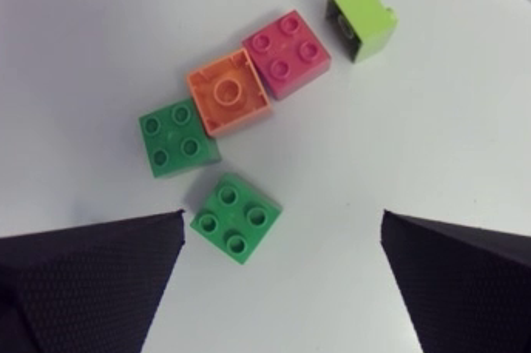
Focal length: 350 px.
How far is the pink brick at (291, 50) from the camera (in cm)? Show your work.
Real span: about 3.3 cm
Edges: (258, 72), (316, 35)
Span in the image = sqrt((316 - 258)^2 + (72 - 35)^2) = 69 px
Distance = focal length * real span / span in the image = 350 * 3.3 / 69 = 16.7 cm
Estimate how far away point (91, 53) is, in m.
0.190
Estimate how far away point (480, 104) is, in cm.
17.4
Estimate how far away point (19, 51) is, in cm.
19.5
